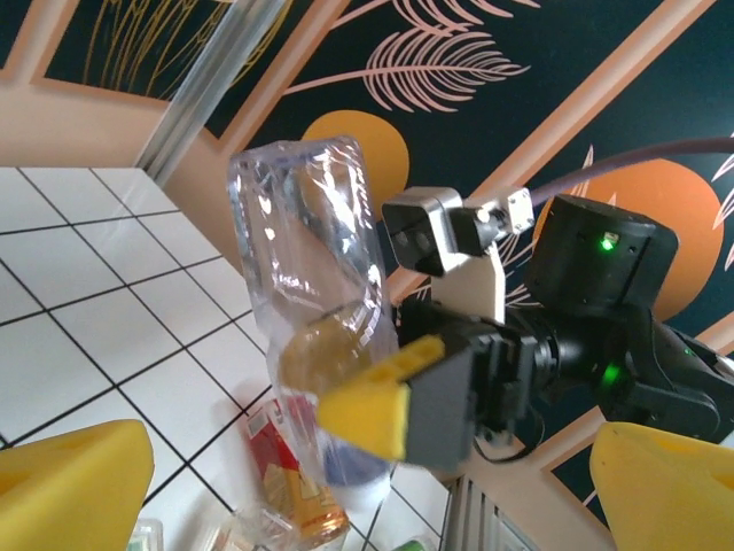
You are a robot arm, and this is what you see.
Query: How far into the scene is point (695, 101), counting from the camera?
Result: 54.1 centimetres
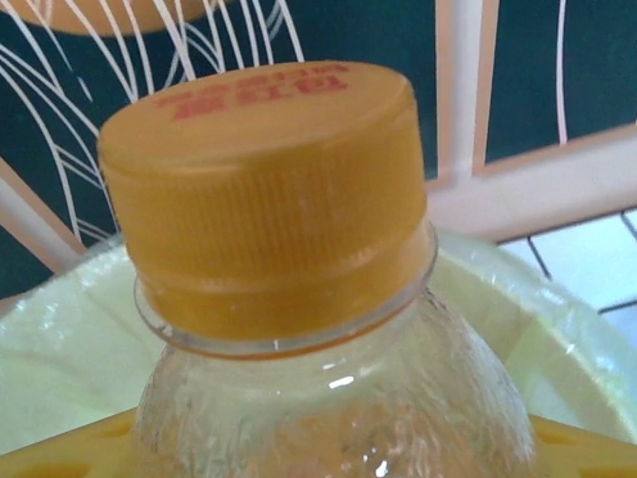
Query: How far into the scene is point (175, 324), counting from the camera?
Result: 6.8 centimetres
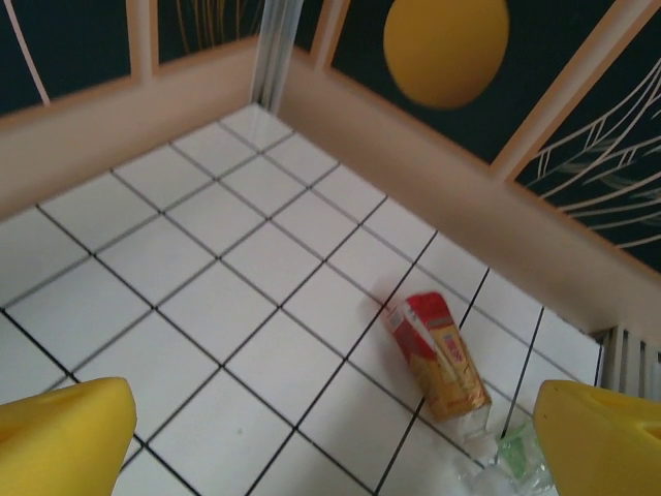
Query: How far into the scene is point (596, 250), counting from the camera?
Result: 61.2 centimetres
